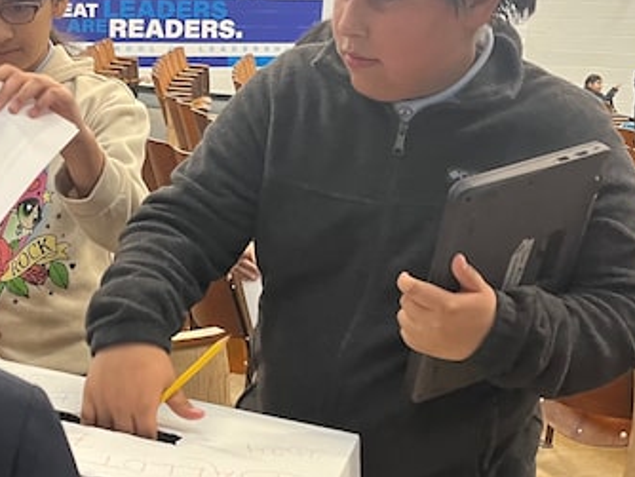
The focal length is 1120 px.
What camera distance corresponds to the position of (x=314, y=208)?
1247mm

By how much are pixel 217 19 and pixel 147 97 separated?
4.05ft

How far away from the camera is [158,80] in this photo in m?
9.03

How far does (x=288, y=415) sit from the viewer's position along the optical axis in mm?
1293

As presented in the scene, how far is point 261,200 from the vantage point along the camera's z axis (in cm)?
128

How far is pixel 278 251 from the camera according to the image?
1.27m

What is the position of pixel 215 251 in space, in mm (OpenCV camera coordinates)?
(-118, 16, 1298)

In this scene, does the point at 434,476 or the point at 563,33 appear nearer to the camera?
the point at 434,476

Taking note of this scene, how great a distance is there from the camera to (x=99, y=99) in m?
1.69

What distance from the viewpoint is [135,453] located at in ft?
3.20

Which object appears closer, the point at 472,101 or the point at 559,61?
the point at 472,101

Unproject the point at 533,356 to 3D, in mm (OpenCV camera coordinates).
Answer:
(207, 116, 1123)

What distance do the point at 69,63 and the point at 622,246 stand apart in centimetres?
87

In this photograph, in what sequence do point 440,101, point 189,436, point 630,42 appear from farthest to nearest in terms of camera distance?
point 630,42, point 440,101, point 189,436

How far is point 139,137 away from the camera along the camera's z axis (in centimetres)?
168

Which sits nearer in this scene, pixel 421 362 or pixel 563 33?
pixel 421 362

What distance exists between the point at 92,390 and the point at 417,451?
14.8 inches

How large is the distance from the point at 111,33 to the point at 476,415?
10673mm

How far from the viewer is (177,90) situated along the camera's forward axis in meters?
8.99

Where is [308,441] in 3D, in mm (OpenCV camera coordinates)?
(-8, 193, 1061)

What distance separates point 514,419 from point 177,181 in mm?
464

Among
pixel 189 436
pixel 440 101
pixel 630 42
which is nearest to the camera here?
pixel 189 436

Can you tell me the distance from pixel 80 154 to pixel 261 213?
0.33m
